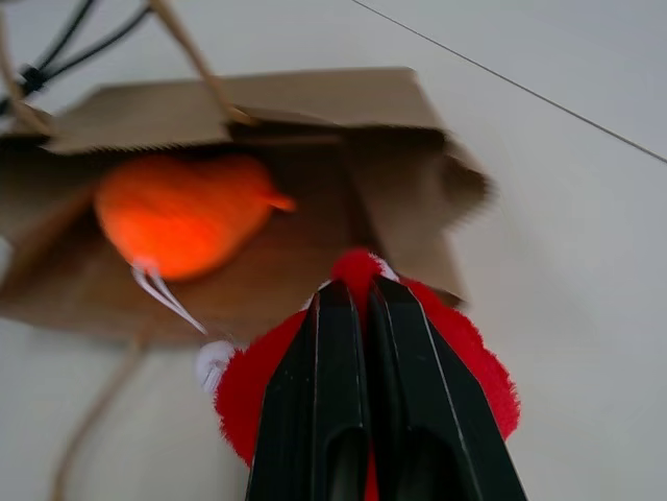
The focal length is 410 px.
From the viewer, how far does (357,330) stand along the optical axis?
7.2 centimetres

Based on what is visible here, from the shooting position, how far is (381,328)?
0.072m

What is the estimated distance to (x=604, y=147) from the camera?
0.248 metres

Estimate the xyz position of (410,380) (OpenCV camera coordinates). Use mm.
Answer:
(12, 20, 61)

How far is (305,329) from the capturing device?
0.075 metres

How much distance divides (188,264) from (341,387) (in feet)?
0.461

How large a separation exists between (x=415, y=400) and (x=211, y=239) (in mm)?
146

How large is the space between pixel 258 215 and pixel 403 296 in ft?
0.447

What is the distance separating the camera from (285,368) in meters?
0.067

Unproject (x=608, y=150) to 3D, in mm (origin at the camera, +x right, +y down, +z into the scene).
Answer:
(169, -59, 247)

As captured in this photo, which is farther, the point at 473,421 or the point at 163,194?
the point at 163,194

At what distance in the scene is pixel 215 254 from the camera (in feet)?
0.622

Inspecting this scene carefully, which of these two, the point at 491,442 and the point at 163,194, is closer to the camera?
the point at 491,442

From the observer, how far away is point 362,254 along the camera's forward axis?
11.1cm

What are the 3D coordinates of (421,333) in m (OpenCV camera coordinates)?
(0.016, 0.014, 0.070)

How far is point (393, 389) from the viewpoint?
0.202 feet

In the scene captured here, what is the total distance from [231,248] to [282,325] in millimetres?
105

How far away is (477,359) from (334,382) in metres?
0.039

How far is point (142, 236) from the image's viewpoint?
175mm
